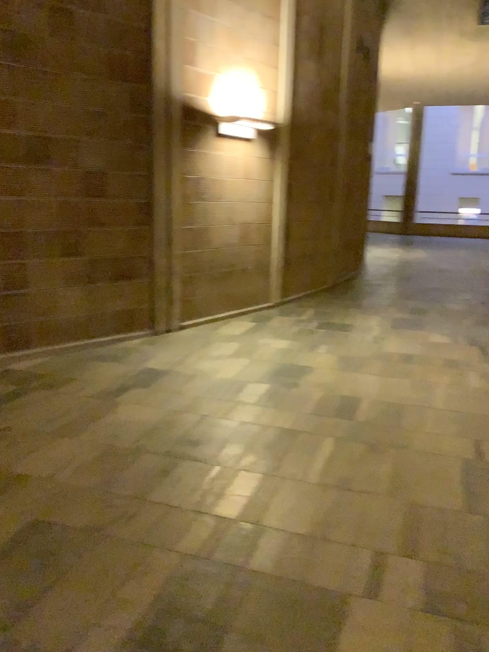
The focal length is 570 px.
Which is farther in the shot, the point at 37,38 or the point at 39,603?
the point at 37,38

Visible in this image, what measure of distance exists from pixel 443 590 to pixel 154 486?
1392 millimetres

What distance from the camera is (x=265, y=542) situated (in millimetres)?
2402

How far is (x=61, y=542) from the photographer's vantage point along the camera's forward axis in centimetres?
237

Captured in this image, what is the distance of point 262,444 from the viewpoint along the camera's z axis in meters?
3.34

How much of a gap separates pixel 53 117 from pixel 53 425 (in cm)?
264

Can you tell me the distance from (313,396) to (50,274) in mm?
2514

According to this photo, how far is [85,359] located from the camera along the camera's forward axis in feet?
16.1

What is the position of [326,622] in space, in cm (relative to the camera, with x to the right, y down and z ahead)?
(28, 101, 196)

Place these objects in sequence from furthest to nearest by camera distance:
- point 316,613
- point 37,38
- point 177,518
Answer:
point 37,38 → point 177,518 → point 316,613

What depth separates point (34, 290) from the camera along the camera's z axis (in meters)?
4.84

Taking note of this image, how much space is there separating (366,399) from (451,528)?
1644 millimetres

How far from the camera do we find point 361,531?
249cm

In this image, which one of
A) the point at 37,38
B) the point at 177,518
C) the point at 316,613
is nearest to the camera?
the point at 316,613

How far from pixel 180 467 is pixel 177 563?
81 cm

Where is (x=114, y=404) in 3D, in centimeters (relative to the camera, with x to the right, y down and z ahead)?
(-90, 54, 391)

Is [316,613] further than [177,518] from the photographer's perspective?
No

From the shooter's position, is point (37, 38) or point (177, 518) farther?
point (37, 38)

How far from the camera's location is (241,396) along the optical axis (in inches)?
163

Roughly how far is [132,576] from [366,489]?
49.2 inches

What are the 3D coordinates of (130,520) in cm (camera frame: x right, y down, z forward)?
(-51, 86, 253)

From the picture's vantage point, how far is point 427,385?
176 inches

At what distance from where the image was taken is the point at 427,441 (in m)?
3.45
